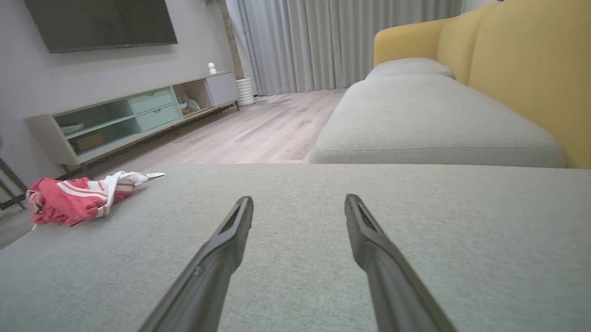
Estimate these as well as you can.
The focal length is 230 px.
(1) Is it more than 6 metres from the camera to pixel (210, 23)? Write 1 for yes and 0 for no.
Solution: 0
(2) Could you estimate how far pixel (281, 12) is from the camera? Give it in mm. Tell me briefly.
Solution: The camera is separated from pixel (281, 12) by 3238 millimetres.
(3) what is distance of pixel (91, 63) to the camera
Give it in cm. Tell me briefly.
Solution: The camera sees pixel (91, 63) at a depth of 180.2 centimetres.
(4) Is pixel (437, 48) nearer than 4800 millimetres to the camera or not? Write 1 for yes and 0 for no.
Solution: 1
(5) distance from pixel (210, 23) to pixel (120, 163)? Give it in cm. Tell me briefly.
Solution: The direct distance between pixel (210, 23) and pixel (120, 163) works out to 225.4 centimetres.
